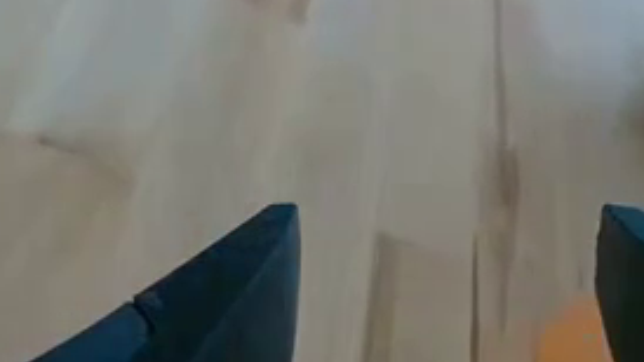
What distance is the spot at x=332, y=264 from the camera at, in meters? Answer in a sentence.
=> From the viewpoint of this photo, the spot at x=332, y=264 is 0.271 meters away.
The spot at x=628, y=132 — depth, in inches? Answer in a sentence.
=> Along the camera's viewing axis, the spot at x=628, y=132 is 15.2 inches out.
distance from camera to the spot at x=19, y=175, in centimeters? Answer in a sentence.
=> The spot at x=19, y=175 appears at a camera distance of 23.6 centimeters.
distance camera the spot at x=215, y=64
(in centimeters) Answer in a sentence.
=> From the viewpoint of this photo, the spot at x=215, y=64 is 28.6 centimeters away.
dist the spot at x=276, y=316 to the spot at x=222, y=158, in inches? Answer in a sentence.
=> The spot at x=276, y=316 and the spot at x=222, y=158 are 7.2 inches apart.
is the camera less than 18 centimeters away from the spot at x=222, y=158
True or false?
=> False
